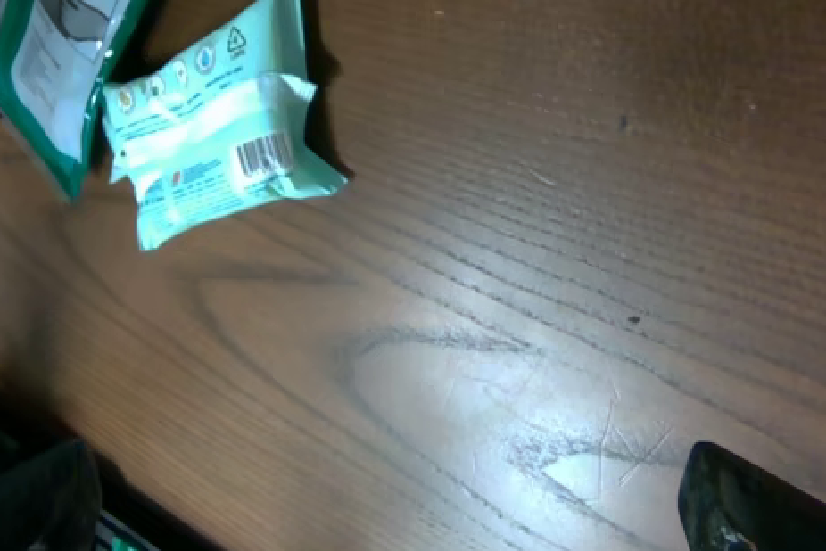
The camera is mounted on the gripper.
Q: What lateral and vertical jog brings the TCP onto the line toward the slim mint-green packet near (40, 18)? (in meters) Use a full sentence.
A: In the plane normal to the approach direction, the tool must move to align with the slim mint-green packet near (40, 18) by 0.168 metres to the left and 0.072 metres up.
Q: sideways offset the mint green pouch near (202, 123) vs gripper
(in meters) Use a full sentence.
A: The arm's lateral step to align the jaws with the mint green pouch near (202, 123) is 0.077 metres to the left.
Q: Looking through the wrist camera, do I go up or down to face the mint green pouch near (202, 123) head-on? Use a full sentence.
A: To line up on the mint green pouch near (202, 123), the camera view shows the gripper should go up.
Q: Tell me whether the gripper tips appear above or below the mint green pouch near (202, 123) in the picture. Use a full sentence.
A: The gripper tips appear below the mint green pouch near (202, 123) in the picture.
